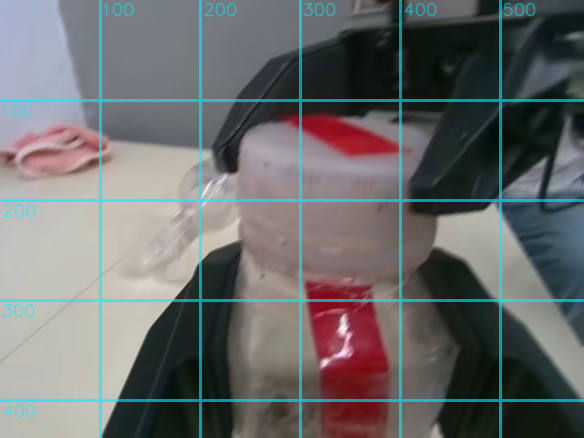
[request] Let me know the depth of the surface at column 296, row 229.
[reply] 6.2 cm
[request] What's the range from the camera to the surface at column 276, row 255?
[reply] 6.6 cm
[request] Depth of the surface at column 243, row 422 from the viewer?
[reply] 6.6 cm
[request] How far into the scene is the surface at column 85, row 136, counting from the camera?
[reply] 57.7 cm
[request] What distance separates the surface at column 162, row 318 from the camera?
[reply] 6.5 cm
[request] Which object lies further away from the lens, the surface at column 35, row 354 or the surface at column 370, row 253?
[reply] the surface at column 35, row 354
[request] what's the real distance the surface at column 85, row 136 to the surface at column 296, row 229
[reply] 63.0 cm
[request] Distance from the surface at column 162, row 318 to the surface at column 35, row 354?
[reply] 24.6 cm
